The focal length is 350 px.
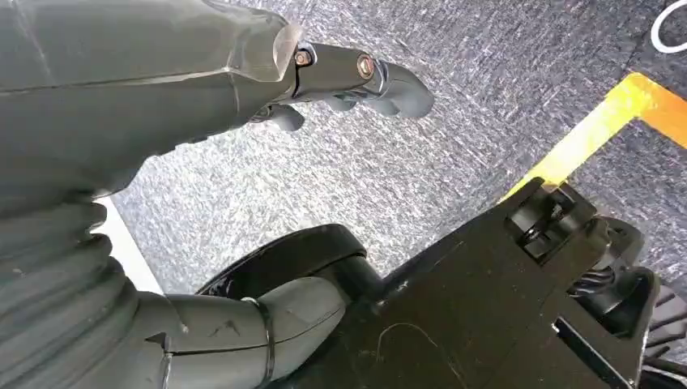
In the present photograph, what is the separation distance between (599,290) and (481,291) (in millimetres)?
76

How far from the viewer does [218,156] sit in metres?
0.932

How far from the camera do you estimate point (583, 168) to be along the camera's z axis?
1.610 ft

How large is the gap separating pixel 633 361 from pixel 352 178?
58.7 cm

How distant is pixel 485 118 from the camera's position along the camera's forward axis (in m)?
0.557

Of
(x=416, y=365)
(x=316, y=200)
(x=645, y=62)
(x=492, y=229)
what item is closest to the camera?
(x=416, y=365)

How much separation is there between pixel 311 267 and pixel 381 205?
0.546 metres

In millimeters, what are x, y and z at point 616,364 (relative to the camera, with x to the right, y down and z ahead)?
(101, 64, 130)

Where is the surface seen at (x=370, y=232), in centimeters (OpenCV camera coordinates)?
(4.2, 7.3, 68.9)

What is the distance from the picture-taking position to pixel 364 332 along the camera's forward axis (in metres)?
0.110

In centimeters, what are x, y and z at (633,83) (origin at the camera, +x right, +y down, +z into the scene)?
(37.6, -14.8, 45.3)

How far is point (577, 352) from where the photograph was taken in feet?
0.443

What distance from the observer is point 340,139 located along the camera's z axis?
2.326 ft

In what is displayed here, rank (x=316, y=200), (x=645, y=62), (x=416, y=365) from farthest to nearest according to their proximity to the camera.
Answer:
(x=316, y=200) > (x=645, y=62) > (x=416, y=365)

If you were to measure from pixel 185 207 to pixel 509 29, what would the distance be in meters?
0.937

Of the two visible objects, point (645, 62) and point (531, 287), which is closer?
point (531, 287)

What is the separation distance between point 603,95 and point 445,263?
49.0 centimetres

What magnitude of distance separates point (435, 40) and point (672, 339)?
0.544 metres

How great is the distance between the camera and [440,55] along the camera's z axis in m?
0.587

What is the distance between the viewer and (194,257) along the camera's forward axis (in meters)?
1.021

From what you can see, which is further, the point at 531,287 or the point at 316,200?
the point at 316,200

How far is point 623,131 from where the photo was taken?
46.3 centimetres

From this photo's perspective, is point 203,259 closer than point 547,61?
No
